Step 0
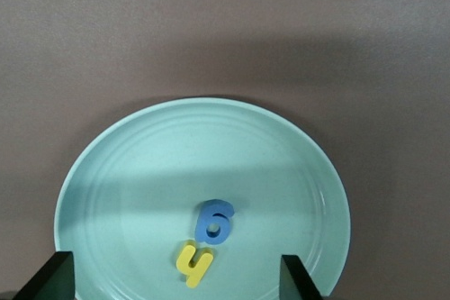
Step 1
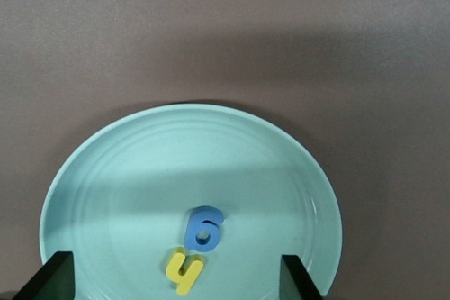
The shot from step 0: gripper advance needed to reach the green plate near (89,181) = 0.08 m
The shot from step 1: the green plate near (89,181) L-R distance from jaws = left: 0.06 m
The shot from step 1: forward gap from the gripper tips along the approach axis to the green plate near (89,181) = 0.07 m
